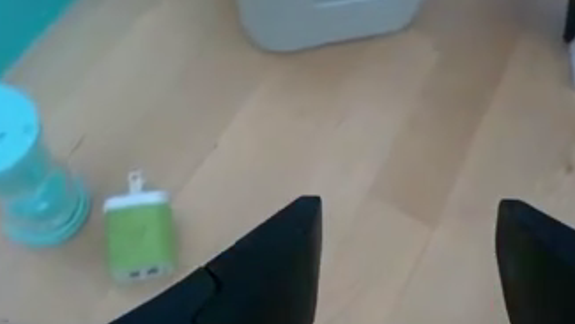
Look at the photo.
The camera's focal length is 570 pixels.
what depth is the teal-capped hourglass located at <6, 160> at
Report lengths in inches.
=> 9.5 inches.
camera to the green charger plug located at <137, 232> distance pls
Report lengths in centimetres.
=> 29.9 centimetres.
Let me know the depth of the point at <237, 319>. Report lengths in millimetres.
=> 64 millimetres.
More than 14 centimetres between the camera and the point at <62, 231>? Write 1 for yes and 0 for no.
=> 1
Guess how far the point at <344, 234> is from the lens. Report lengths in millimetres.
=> 336 millimetres.
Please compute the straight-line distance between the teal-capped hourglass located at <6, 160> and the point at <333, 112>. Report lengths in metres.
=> 0.193 metres.
